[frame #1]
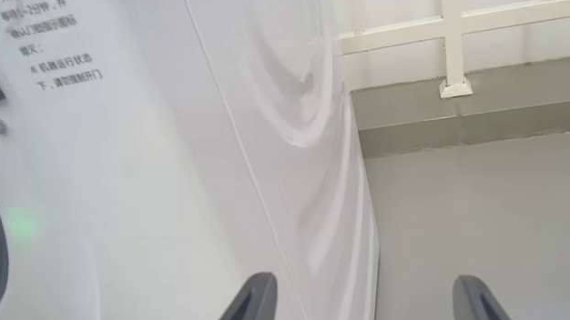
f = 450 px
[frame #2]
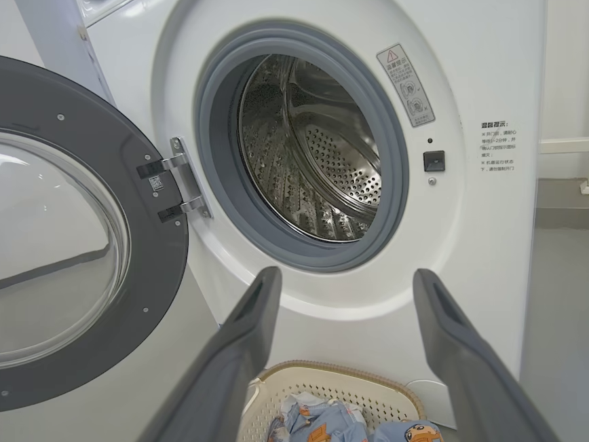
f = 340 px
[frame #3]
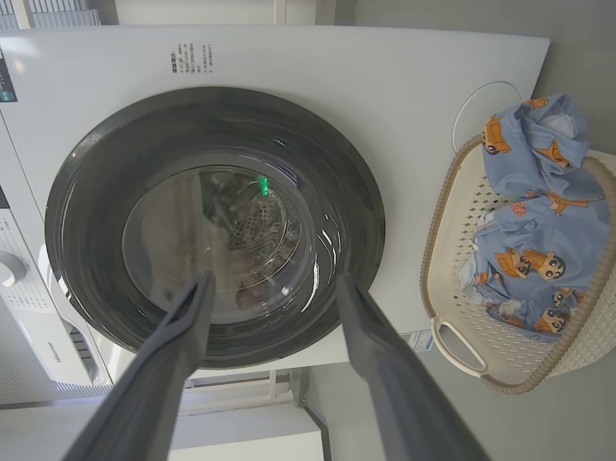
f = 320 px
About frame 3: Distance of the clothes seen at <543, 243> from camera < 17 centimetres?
Nope.
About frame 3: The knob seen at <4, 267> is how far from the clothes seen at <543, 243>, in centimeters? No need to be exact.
69
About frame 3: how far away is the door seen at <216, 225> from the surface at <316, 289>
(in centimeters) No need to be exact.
19
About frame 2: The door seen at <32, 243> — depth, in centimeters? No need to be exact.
47
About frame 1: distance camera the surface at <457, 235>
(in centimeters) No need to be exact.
71
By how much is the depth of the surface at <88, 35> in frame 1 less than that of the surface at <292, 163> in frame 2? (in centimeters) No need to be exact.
61
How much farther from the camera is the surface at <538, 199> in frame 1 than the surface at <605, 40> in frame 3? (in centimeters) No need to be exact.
34
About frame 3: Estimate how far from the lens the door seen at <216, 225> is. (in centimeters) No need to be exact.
48
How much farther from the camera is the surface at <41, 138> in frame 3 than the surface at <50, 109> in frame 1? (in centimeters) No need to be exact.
12
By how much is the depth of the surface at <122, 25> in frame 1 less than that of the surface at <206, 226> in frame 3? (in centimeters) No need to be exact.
30
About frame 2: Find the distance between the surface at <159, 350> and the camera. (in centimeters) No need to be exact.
93
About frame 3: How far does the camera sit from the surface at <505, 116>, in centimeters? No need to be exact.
32
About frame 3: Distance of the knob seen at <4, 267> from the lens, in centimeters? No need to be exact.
38
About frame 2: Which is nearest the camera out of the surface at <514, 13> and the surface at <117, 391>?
surface at <514, 13>
